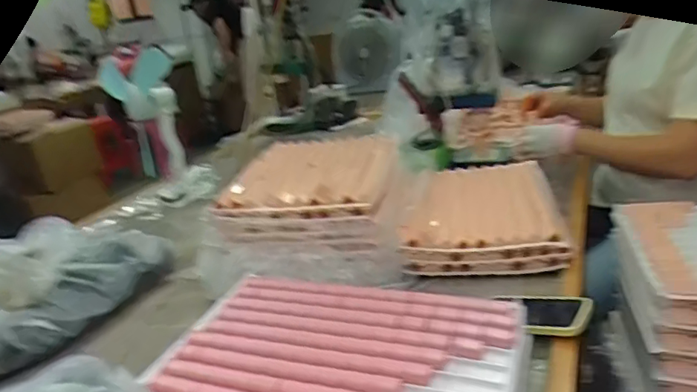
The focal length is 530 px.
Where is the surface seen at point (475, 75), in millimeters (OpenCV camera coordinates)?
(317, -301, 1325)

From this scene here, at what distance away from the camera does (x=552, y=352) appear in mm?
700

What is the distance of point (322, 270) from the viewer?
2.837 ft

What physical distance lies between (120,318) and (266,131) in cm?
128.7

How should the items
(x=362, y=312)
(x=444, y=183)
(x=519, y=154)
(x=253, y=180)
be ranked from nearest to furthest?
(x=362, y=312) < (x=253, y=180) < (x=444, y=183) < (x=519, y=154)

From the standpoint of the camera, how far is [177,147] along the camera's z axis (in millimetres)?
1463

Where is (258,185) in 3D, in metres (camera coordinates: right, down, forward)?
(-0.171, -0.019, 1.008)

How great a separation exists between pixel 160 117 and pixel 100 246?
43.4 centimetres

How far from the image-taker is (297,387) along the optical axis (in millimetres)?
610

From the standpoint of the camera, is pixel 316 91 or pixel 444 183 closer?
pixel 444 183

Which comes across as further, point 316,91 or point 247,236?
point 316,91

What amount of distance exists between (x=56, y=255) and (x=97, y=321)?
186mm

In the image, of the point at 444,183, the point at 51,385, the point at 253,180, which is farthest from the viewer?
the point at 444,183

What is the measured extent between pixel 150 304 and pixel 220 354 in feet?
1.137

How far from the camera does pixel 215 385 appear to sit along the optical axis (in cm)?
63.3

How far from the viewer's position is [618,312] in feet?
3.590

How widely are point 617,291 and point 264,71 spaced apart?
1.635m

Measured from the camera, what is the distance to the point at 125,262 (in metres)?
1.006

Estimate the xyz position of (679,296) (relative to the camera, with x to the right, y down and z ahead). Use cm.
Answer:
(45.2, 13.8, 72.7)

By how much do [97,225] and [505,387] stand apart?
3.893ft

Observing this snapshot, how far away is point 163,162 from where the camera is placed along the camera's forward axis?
1509 mm

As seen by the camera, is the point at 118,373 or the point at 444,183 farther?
the point at 444,183

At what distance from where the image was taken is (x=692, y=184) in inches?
45.81
